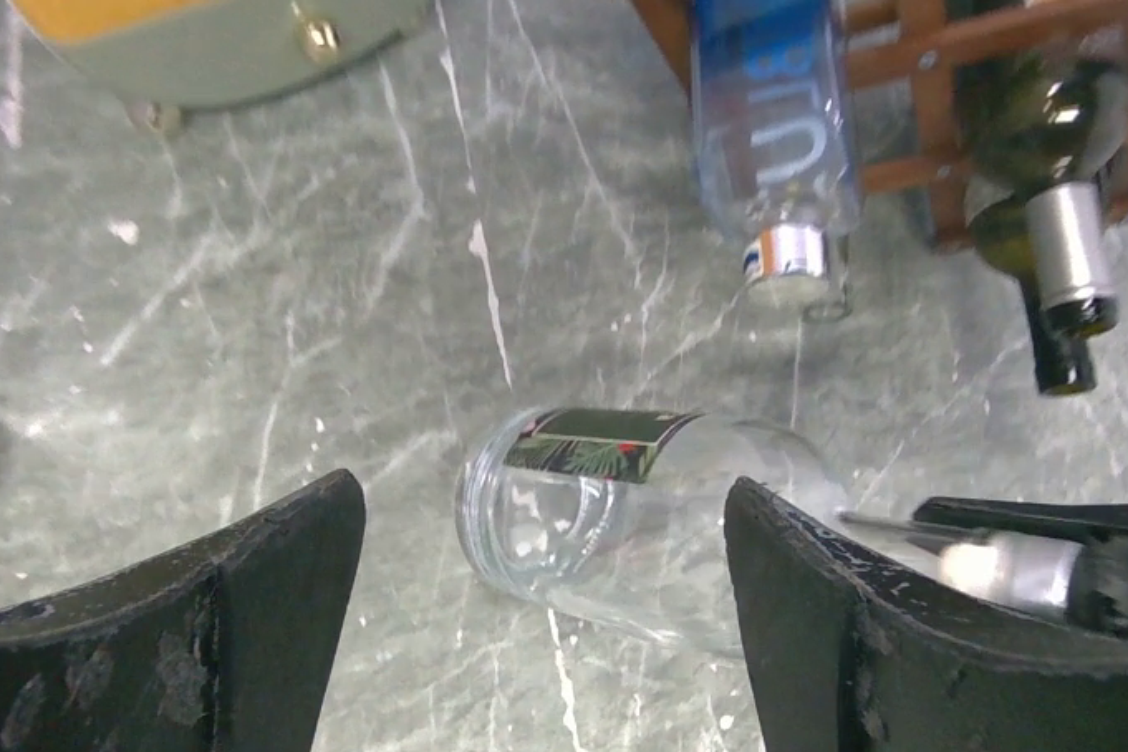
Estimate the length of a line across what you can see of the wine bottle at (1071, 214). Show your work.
Real size ≈ 14.0 cm
Opposite edges: (1036, 46), (1097, 333)
Apparent size = √((1097 − 1036)² + (333 − 46)²) = 293 px
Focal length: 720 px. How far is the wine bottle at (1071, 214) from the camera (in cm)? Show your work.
Depth = focal length × real size ÷ apparent size = 720 × 14.0 ÷ 293 = 34.4 cm
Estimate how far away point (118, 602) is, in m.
0.080
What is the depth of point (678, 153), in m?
0.472
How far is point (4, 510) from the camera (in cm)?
30.7
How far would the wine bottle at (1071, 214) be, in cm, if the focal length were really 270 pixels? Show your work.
Depth = focal length × real size ÷ apparent size = 270 × 14.0 ÷ 293 = 12.9 cm
